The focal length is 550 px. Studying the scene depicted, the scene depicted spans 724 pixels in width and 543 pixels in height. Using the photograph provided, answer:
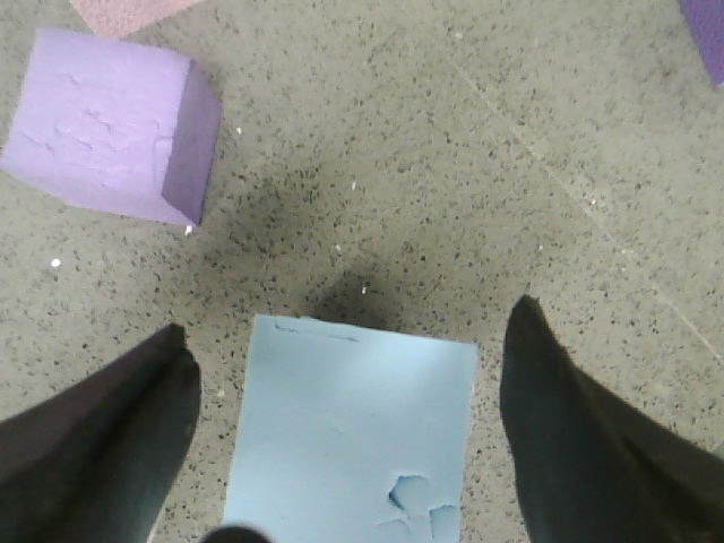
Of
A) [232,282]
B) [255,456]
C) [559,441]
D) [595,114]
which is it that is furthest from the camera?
[595,114]

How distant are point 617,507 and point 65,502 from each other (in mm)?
72

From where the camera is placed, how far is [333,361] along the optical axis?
0.474ft

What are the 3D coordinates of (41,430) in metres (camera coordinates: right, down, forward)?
(-0.042, 0.024, 0.073)

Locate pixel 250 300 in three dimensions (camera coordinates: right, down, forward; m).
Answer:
(-0.053, 0.025, 0.262)

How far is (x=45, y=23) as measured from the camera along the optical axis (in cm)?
27.4

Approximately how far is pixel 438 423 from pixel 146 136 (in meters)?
0.149

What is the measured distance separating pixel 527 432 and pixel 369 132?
19.8cm

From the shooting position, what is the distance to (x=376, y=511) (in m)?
0.140

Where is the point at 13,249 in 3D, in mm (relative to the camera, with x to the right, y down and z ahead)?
(-161, 1, 258)

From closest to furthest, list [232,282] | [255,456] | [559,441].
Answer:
[559,441], [255,456], [232,282]

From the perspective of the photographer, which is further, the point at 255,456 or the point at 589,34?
the point at 589,34

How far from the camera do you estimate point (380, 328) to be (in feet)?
0.865

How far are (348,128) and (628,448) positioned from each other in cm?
22.1

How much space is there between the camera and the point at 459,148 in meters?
0.279

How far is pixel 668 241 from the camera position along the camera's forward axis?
0.913ft

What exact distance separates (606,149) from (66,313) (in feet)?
0.895

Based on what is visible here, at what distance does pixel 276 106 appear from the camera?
27.6 cm

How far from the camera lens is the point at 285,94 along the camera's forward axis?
0.909 feet

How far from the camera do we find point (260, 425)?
14.1 cm

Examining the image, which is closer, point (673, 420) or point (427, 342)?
point (427, 342)

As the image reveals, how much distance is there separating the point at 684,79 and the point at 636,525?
0.285 m

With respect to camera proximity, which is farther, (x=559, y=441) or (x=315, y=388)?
(x=315, y=388)
